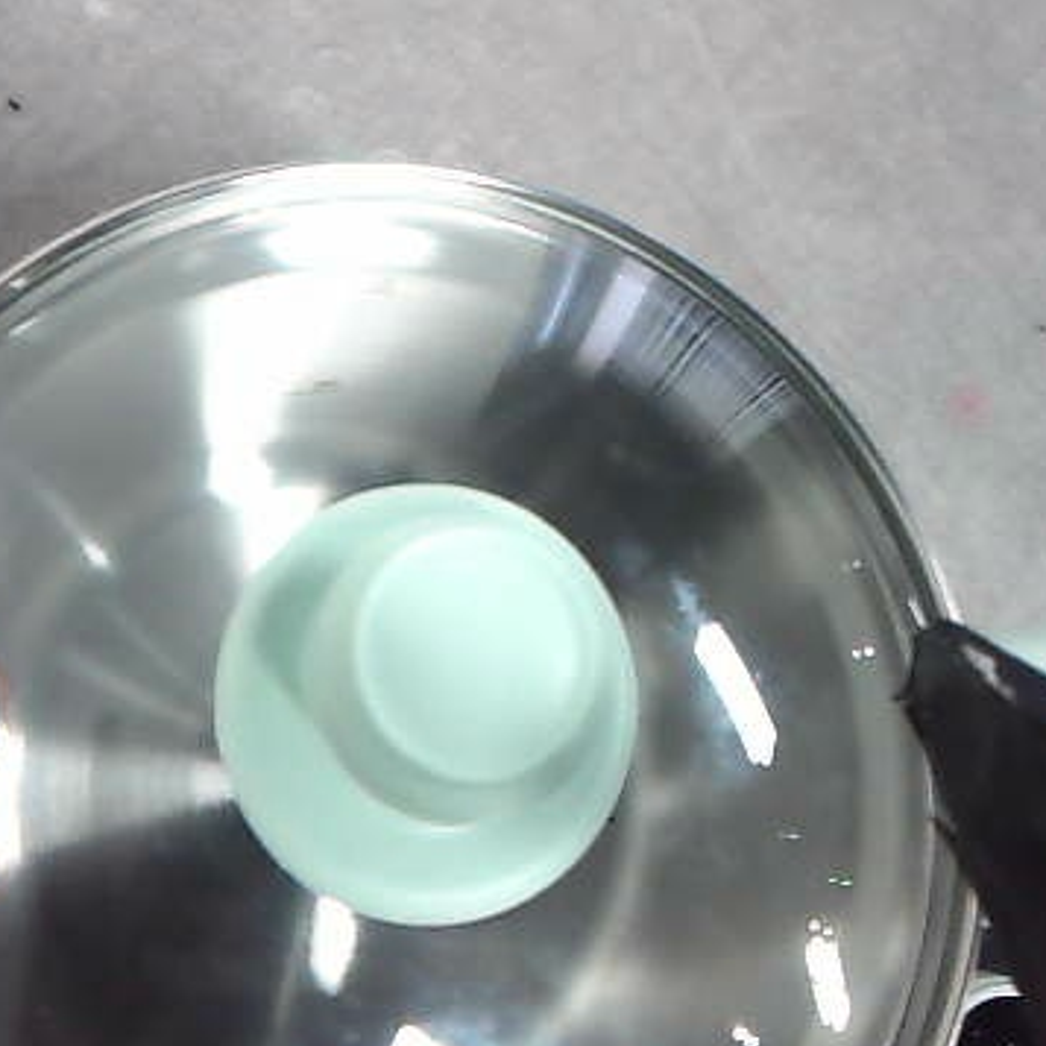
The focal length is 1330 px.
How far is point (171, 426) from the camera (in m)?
0.18
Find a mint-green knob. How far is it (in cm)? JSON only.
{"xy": [432, 690], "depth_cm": 13.3}
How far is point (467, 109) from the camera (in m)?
0.38
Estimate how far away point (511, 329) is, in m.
0.20
